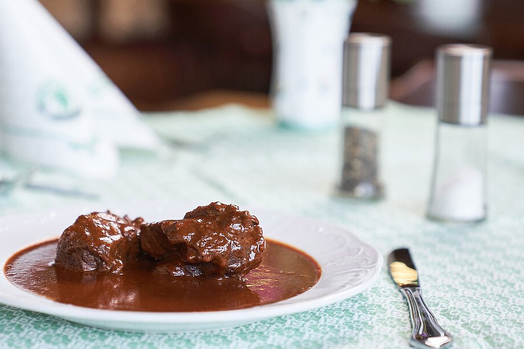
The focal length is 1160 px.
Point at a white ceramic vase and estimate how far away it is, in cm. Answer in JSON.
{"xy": [308, 55], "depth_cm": 126.0}
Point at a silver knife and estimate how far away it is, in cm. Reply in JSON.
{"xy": [416, 304], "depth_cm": 70.3}
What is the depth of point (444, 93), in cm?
88.7
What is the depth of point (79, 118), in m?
1.054
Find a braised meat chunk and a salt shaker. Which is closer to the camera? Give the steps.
Braised meat chunk: at (206, 241), depth ≈ 68.3 cm
Salt shaker: at (460, 133), depth ≈ 89.4 cm
Depths: 68.3 < 89.4
Closer to the camera: braised meat chunk
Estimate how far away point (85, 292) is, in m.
0.664
